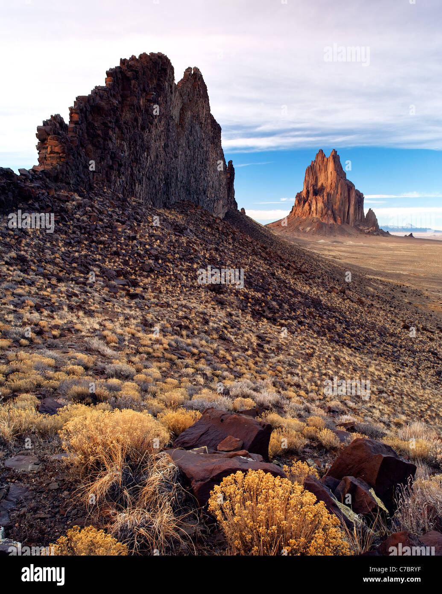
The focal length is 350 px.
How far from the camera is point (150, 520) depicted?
326cm

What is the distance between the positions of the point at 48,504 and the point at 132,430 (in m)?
1.13

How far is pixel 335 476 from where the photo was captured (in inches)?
195

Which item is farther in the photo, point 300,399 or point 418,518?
point 300,399

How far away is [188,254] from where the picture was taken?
2533 cm

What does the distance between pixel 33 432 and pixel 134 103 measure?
30937 millimetres

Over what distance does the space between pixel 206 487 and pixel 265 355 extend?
40.1ft

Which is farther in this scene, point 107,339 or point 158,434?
point 107,339

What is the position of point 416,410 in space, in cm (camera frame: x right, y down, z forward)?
(861, 497, 1523)

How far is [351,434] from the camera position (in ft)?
25.1

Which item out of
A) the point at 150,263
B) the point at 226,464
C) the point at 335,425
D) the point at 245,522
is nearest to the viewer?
the point at 245,522

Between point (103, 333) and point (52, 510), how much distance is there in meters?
8.46

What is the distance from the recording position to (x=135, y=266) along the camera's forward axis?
66.1ft

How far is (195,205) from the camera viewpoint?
1588 inches

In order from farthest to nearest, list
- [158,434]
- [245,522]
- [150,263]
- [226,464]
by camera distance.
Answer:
1. [150,263]
2. [158,434]
3. [226,464]
4. [245,522]

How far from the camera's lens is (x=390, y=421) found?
12070 millimetres

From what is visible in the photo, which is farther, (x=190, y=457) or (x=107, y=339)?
(x=107, y=339)

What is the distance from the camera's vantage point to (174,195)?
37.2 metres

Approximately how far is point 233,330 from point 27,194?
46.0 ft

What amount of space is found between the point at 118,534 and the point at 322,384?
39.4ft

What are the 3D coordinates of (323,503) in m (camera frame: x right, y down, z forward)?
(0.94, 1.90, 3.18)

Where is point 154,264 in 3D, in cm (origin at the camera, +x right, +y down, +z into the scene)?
(-410, -198, 2128)

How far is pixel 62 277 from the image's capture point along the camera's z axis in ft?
51.8
